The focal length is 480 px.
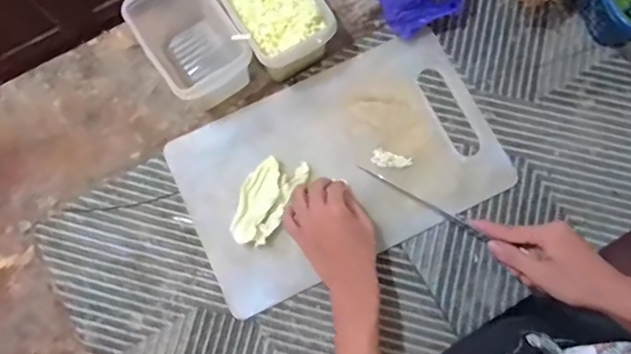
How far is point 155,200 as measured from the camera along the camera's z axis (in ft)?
2.064

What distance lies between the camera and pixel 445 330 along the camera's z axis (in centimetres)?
58.8

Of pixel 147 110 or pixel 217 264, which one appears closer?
pixel 217 264

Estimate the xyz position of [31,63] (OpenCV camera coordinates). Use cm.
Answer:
(-93.0, -37.3, 158.9)

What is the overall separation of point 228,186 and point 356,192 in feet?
0.546

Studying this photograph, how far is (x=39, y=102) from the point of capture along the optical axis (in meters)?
0.666

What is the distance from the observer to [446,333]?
0.588 meters

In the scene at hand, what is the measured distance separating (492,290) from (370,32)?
380 millimetres

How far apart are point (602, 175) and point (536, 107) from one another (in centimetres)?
12.1

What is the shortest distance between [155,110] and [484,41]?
18.23 inches

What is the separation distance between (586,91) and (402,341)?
413 millimetres

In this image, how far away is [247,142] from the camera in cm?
63.9

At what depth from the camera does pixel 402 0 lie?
1.988ft

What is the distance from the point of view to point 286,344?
0.588 metres

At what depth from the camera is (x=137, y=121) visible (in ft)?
2.189

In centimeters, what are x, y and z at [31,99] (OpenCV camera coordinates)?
(-39.2, -10.7, 66.8)

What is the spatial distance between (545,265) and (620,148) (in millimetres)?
240

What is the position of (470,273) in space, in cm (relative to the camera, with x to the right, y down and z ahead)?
(19.4, 12.0, 60.6)

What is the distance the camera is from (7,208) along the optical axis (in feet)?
2.160

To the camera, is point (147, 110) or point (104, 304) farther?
point (147, 110)
